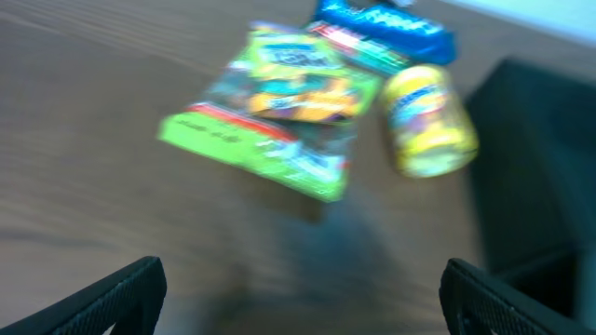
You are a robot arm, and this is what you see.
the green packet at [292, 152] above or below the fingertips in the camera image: Above.
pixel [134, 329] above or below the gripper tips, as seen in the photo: Below.
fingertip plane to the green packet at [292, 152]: 14 cm.
